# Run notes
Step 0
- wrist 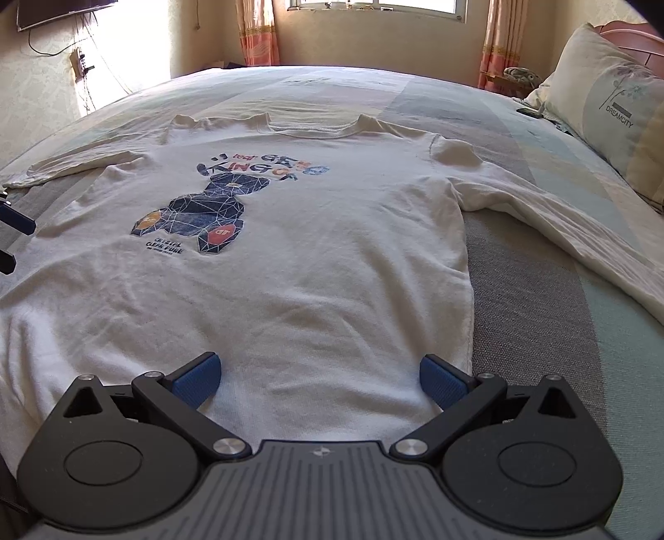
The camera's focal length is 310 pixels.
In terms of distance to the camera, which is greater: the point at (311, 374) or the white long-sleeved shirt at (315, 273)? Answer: The white long-sleeved shirt at (315, 273)
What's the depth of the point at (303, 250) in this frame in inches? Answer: About 8.0 inches
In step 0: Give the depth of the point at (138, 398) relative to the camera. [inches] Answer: About 2.8 inches
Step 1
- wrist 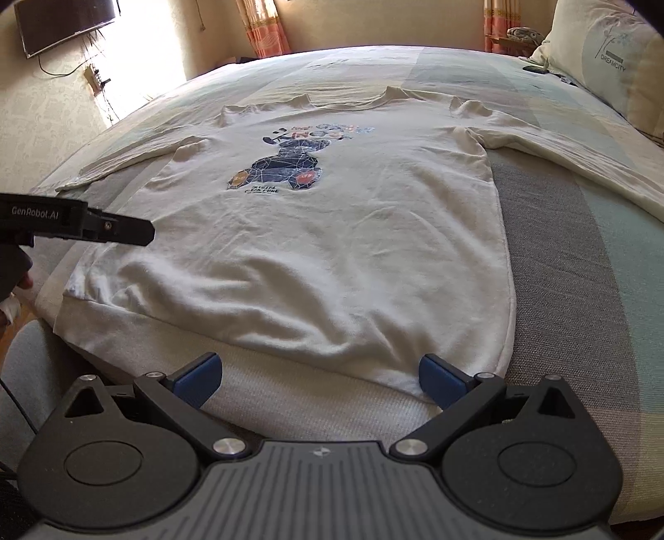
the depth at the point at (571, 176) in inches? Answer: About 9.2 inches
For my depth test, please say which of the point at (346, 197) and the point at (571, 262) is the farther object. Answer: The point at (346, 197)
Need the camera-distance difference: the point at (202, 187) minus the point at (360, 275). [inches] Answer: About 5.0 inches
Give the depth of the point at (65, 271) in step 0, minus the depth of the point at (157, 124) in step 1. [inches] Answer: -18.0 inches
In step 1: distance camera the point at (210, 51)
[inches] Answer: About 79.2 inches
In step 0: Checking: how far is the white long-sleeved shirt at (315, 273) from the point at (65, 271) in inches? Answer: About 8.2 inches
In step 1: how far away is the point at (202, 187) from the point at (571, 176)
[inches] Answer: About 16.2 inches
